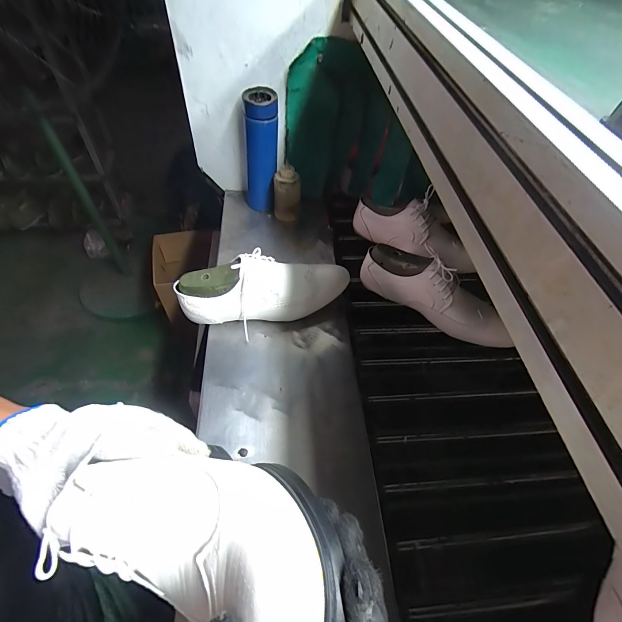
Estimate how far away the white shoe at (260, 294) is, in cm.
54.1
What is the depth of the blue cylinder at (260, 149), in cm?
67.1
